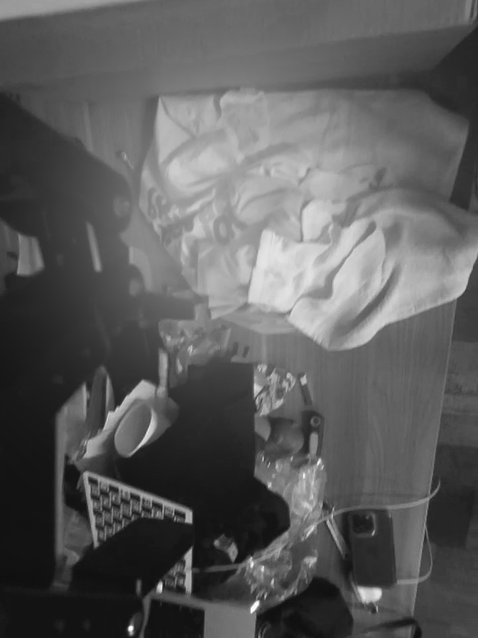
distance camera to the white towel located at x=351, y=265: 27 inches
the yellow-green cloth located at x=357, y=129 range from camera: 26 inches
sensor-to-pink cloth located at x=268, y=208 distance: 25 inches
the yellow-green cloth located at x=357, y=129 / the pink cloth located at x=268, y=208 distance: 7 inches
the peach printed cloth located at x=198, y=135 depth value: 26 inches
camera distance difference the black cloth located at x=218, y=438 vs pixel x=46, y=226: 25 inches
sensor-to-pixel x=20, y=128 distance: 3 inches
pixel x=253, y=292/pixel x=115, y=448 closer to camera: pixel x=253, y=292
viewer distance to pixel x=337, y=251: 26 inches
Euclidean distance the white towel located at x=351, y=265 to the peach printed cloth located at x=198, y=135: 11 inches
